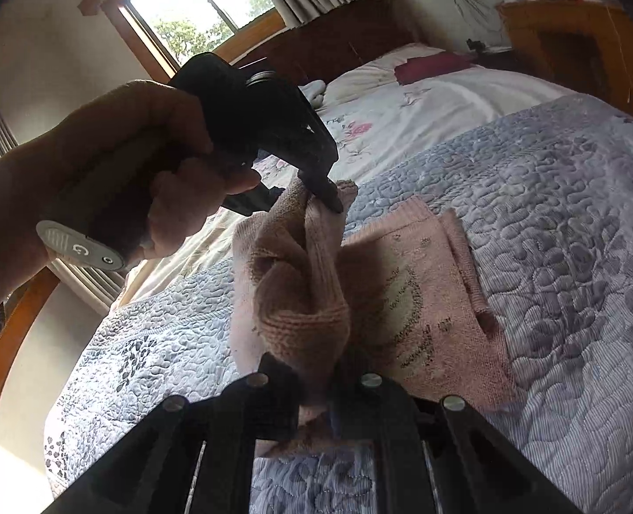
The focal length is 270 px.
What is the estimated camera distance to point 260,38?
1312 mm

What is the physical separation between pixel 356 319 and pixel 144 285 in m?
0.866

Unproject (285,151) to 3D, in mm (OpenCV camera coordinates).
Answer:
(-22, -77, 185)

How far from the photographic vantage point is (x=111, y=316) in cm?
73.2

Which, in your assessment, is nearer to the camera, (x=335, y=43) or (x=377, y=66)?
(x=377, y=66)

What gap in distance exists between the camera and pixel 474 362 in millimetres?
160

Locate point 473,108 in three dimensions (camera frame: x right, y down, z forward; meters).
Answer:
(0.356, -0.340, 0.470)

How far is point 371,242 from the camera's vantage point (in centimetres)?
32.5

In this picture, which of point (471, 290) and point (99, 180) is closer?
point (99, 180)

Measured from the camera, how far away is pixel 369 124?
2.405 ft

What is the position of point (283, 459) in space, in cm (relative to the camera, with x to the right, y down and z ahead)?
(-2.9, 18.2, 19.2)

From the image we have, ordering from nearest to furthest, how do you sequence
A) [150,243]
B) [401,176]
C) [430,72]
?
[150,243], [401,176], [430,72]

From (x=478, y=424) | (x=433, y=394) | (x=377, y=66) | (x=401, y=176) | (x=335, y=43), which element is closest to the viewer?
(x=478, y=424)

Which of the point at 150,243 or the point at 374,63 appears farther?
the point at 374,63

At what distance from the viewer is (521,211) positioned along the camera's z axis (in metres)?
0.226

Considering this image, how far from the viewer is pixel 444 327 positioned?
190 millimetres

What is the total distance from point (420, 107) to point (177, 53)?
6.437ft

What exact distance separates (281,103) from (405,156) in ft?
1.273

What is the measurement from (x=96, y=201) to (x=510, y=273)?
0.283 meters

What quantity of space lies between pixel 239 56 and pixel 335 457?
199.7 cm

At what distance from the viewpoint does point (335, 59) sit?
1.290 metres

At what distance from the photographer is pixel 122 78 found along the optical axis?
4.369 ft

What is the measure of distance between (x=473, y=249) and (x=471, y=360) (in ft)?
0.404
